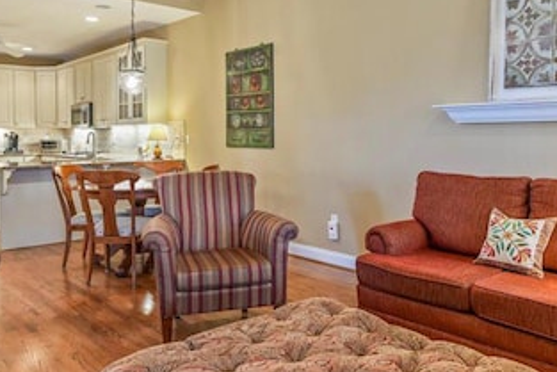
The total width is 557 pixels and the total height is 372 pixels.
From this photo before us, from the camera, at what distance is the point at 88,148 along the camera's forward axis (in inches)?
345

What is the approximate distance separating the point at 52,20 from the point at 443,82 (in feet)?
16.0

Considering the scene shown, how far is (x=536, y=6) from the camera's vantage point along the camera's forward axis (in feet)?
10.4

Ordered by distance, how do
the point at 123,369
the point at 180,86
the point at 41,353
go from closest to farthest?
1. the point at 123,369
2. the point at 41,353
3. the point at 180,86

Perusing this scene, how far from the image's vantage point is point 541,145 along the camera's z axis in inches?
131

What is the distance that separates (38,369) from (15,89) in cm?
750

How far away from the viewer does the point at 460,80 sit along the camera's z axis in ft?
11.9

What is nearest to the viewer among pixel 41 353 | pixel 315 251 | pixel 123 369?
pixel 123 369

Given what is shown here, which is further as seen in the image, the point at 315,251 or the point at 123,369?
the point at 315,251

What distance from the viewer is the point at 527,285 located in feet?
8.38

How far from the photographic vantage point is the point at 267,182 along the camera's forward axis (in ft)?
17.3

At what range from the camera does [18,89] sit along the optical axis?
898 cm

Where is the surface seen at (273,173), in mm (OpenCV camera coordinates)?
(-55, -150, 5187)

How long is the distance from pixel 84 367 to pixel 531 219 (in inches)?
98.7

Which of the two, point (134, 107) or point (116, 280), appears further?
point (134, 107)

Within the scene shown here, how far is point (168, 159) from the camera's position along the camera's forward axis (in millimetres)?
6408

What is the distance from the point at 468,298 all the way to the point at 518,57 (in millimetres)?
1631

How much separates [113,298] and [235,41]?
9.42 feet

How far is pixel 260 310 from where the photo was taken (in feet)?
12.2

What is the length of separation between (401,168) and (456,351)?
2309mm

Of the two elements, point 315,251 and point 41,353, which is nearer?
point 41,353

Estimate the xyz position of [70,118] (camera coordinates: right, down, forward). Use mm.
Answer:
(-3631, -1213, 8922)

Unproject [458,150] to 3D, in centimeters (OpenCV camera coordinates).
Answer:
(129, -27, 373)
